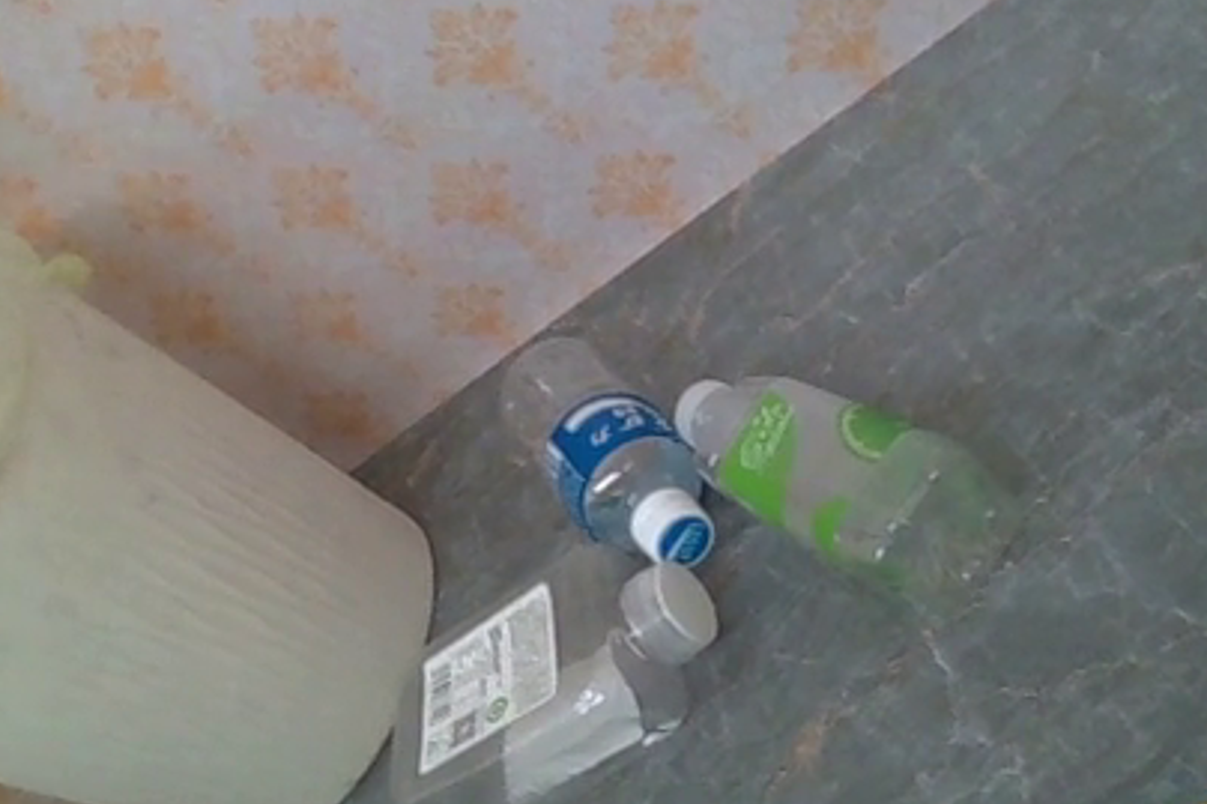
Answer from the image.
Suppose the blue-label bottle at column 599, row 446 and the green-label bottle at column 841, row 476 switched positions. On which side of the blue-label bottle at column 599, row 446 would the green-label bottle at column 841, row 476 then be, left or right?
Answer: left
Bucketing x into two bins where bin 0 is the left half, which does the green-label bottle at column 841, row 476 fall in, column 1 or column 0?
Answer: column 1
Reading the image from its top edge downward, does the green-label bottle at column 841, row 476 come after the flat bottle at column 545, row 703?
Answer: no
